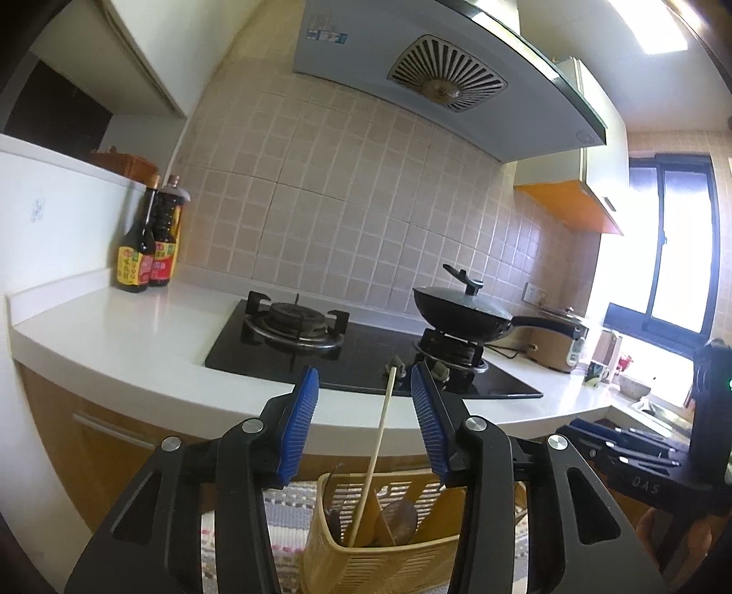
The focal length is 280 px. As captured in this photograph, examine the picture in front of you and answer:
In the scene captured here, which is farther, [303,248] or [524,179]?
[524,179]

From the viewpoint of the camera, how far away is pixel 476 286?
717 millimetres

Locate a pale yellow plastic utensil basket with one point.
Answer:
(380, 562)

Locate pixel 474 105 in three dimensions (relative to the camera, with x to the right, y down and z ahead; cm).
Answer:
(35.7, -64.9, 70.5)

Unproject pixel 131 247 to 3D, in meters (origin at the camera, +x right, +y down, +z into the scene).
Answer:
(-0.514, -0.122, 0.451)

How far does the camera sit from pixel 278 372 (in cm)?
38.7

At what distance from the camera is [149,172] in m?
0.535

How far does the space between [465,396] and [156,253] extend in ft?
2.524

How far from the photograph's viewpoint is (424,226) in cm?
93.0

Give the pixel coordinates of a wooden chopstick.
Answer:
[373,462]

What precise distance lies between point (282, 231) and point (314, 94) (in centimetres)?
47.6

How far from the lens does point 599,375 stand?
2.635 ft

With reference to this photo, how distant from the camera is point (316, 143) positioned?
2.504 ft

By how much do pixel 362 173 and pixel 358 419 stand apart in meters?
0.746

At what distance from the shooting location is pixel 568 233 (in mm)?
1175

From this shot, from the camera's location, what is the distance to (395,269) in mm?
933

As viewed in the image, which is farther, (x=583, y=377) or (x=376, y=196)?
(x=583, y=377)

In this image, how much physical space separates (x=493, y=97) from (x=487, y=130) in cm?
19.2

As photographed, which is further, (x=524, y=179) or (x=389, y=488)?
(x=524, y=179)
